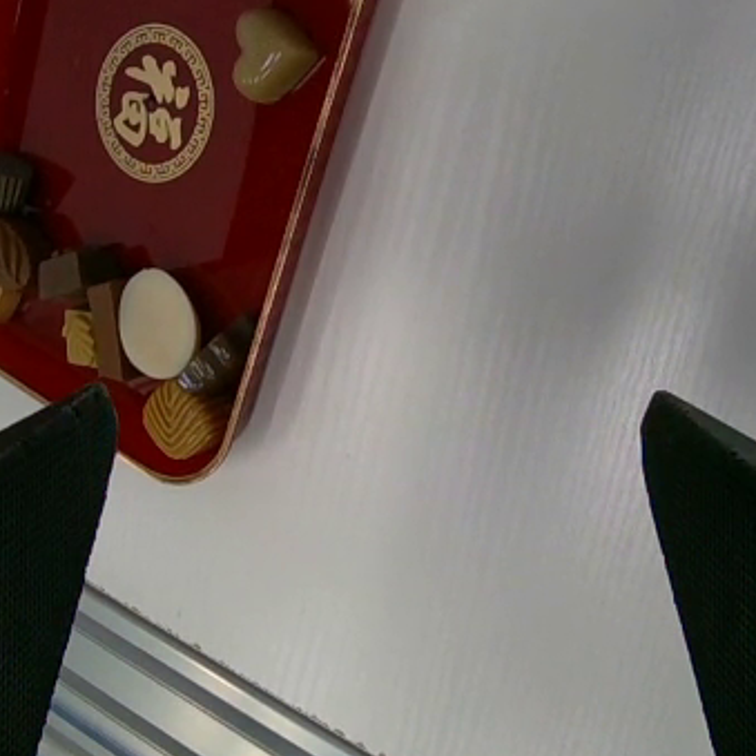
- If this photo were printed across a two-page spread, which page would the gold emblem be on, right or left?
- left
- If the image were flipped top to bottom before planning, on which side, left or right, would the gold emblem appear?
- left
